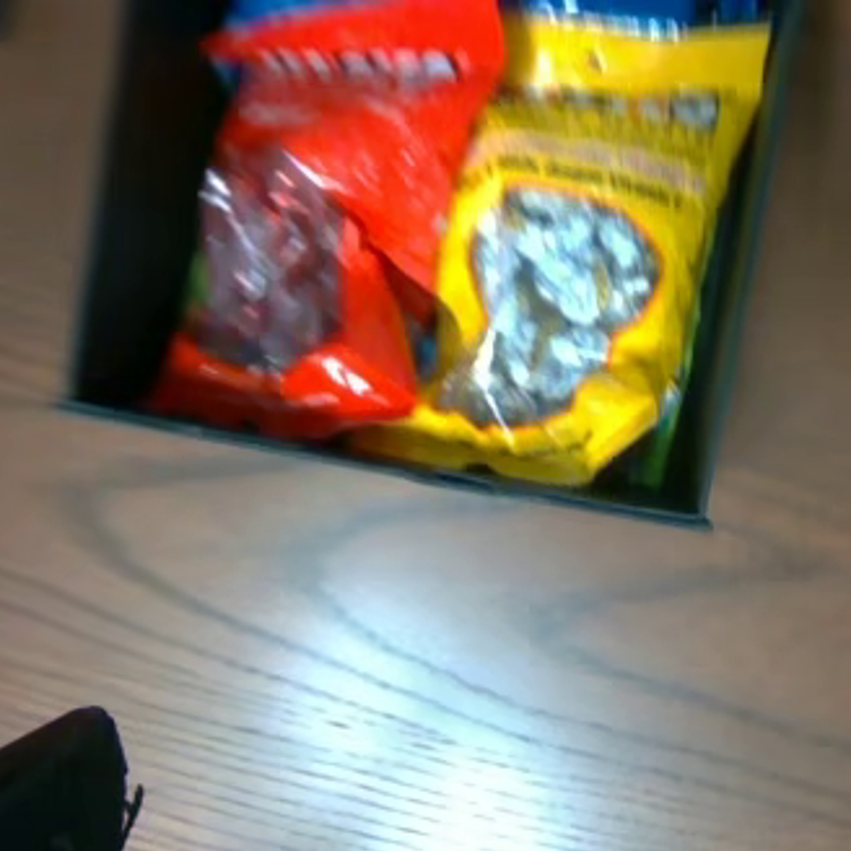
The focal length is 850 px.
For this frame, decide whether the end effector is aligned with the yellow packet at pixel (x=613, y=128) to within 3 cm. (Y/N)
N.

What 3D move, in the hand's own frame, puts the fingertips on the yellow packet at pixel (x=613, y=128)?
2.7 cm right, 5.8 cm up, 20.2 cm forward.

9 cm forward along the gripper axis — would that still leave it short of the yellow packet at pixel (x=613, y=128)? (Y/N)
Y.

